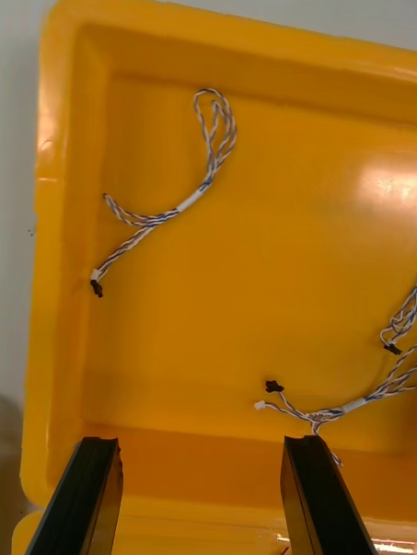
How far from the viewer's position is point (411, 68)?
0.188 metres

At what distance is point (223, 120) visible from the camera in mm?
248

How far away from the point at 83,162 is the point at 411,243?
0.794ft

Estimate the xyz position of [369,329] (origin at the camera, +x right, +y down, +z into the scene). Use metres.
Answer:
(0.128, 0.041, 0.291)

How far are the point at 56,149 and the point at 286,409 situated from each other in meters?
0.257

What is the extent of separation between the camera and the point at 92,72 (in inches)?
8.32

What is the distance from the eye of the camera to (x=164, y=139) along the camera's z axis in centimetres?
24.9

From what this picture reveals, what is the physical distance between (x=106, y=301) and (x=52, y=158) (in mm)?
118

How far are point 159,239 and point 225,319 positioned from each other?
0.262 feet

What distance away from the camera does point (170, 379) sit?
29.3 cm

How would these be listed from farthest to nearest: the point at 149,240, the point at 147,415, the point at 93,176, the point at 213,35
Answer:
the point at 147,415 → the point at 149,240 → the point at 93,176 → the point at 213,35

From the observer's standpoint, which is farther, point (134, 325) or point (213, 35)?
point (134, 325)

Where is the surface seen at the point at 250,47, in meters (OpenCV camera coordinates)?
(0.022, -0.117, 0.181)

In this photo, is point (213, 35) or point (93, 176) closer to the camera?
point (213, 35)

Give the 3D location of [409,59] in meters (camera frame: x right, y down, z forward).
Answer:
(0.105, -0.114, 0.187)

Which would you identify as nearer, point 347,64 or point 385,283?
point 347,64

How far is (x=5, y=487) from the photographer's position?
31.0 centimetres

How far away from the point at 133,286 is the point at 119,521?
0.161m

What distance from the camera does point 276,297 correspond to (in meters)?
0.281

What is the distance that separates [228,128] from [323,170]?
0.244 feet

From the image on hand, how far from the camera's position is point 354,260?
27.7 cm

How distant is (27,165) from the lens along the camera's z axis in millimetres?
251

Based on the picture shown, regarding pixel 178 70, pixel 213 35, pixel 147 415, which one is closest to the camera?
pixel 213 35
